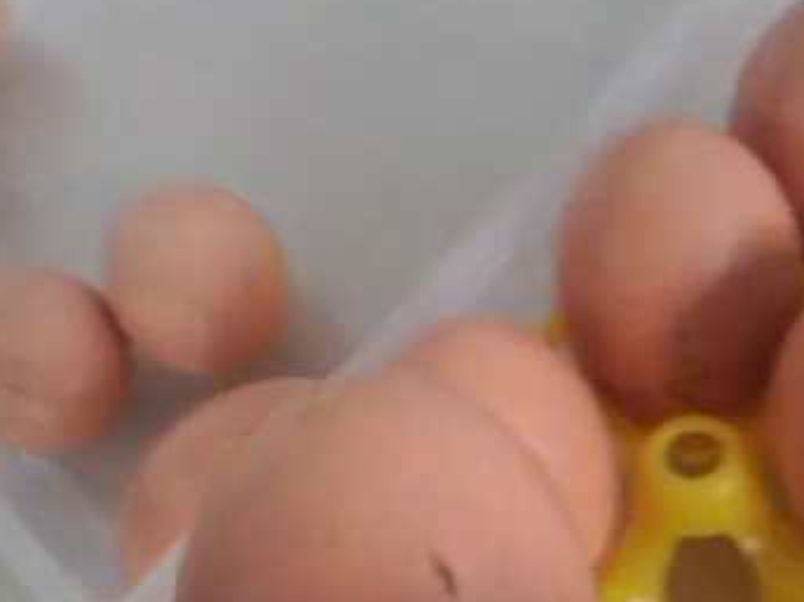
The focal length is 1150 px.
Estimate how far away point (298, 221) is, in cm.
32.8
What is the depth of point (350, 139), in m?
0.34
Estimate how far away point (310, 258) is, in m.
0.32
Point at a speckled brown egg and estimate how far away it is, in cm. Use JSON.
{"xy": [38, 354], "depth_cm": 27.8}
